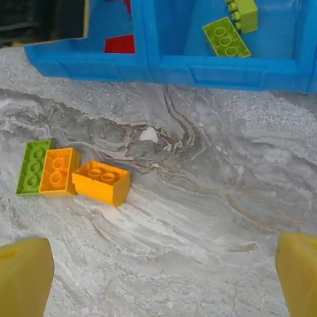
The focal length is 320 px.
(1) How much farther forward along the approach axis is the orange brick at (59, 171) than the fingertips (centimeters)? Tell me briefly.
Solution: 20.7cm ahead.
(2) Quick sanity check: is the green brick at (33, 166) closer than 50cm to the end effector tips?
Solution: yep
(3) Check whether the orange brick at (59, 171) lies right of the TCP.
Solution: nope
